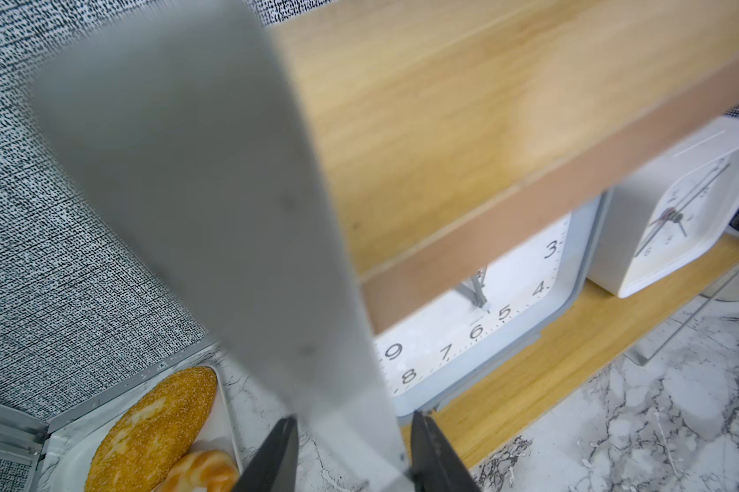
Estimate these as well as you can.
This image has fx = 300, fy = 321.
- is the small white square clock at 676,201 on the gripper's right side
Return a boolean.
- true
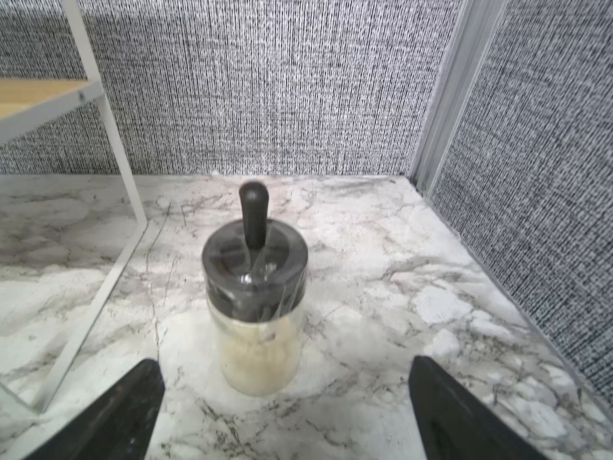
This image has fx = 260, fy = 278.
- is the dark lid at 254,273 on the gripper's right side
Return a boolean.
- false
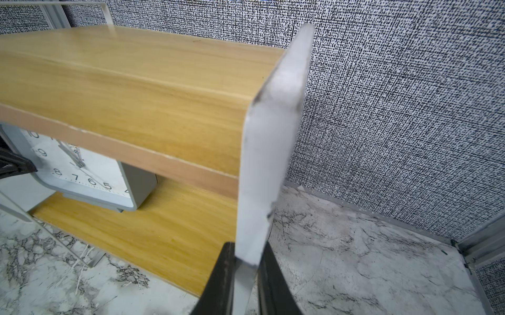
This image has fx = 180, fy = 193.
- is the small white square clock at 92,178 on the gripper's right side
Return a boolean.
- false
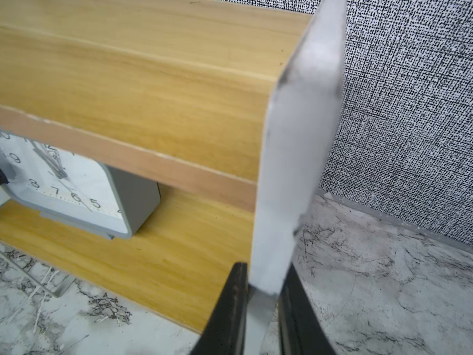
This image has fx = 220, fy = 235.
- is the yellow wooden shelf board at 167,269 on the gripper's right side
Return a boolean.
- false
